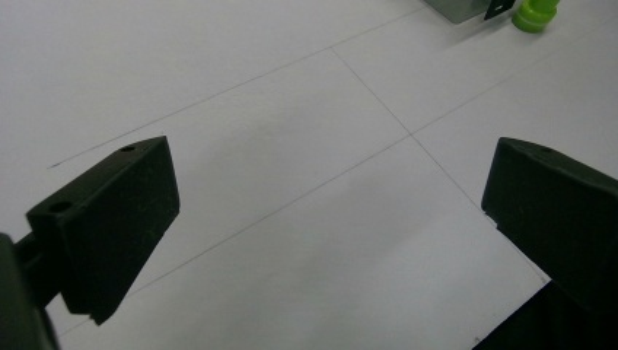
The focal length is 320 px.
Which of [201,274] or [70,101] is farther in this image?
[70,101]

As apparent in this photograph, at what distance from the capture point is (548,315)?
156 millimetres

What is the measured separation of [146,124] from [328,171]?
0.389 feet

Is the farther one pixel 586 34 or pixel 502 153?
pixel 586 34

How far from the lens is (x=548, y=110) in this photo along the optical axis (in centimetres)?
21.7

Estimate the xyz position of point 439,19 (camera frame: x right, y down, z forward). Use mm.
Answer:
(106, -127, 257)

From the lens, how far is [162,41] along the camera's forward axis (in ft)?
0.77

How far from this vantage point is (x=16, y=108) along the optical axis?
7.88 inches

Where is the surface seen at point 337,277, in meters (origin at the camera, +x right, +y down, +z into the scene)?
(0.014, 0.052, 0.161)

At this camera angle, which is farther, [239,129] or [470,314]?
[239,129]

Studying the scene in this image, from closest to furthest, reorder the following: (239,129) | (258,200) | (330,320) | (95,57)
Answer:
(330,320), (258,200), (239,129), (95,57)

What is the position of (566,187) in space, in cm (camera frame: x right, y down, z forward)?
(5.6, 0.3, 6.8)

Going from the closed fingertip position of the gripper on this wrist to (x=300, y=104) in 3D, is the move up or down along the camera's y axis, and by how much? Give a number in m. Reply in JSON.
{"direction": "up", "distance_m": 0.043}

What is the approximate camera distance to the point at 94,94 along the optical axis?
8.20 inches

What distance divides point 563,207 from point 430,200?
0.12 m

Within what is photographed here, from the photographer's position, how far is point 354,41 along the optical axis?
24.1 centimetres

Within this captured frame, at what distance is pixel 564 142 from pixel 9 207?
13.14 inches

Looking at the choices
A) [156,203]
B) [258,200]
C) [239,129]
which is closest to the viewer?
[156,203]

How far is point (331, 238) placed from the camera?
171 millimetres

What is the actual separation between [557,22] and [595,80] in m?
0.06

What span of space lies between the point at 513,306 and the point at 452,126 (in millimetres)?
111

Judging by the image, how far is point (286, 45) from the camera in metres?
0.24

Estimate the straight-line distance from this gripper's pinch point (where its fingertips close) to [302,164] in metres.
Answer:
0.08

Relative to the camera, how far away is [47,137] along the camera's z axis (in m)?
0.19

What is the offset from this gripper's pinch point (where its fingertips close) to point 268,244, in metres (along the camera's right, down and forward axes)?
(-0.026, 0.041, 0.060)

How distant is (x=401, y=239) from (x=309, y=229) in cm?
5.0

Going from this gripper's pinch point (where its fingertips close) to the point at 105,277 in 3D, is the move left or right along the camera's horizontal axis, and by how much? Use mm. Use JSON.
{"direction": "left", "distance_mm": 46}
